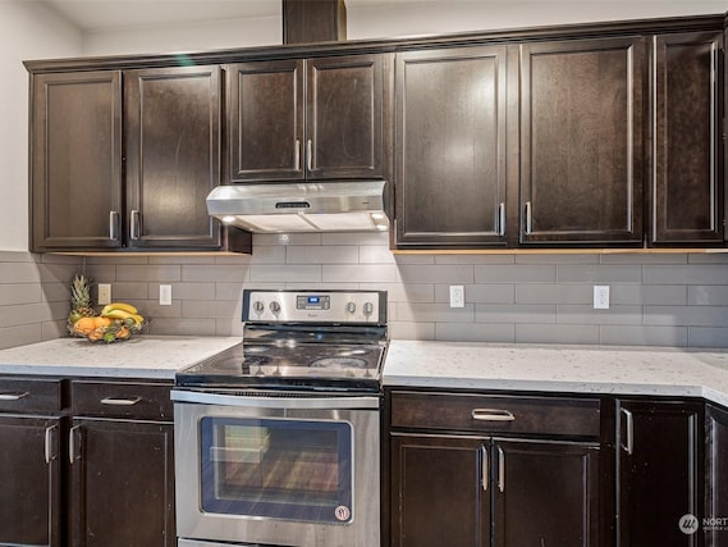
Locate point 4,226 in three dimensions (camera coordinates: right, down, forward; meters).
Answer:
(-1.66, -0.22, 2.03)

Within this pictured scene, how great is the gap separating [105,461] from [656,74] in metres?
2.64

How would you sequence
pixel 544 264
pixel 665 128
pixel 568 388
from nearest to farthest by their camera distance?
pixel 568 388 → pixel 665 128 → pixel 544 264

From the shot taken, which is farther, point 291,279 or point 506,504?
point 291,279

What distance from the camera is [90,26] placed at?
8.04 ft

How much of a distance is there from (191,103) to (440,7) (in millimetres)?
1336

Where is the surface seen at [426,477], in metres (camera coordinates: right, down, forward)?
(0.22, 0.71, 1.54)

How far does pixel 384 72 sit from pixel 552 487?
5.73 feet

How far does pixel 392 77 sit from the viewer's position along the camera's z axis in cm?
192

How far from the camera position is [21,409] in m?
1.73

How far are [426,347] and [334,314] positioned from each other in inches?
18.8

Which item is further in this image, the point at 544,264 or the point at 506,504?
the point at 544,264

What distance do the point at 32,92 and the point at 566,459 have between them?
2.81 meters

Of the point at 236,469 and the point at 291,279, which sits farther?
the point at 291,279

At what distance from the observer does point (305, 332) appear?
220 centimetres

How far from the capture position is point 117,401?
5.51ft

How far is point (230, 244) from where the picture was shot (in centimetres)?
209

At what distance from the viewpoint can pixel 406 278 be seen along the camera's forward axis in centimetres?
223

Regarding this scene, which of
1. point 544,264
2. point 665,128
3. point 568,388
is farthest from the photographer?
point 544,264

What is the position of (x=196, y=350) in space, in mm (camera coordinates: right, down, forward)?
(-770, 352, 2021)

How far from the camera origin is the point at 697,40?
1.74m

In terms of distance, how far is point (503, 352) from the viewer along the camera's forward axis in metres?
1.92

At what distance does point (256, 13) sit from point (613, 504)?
8.93ft
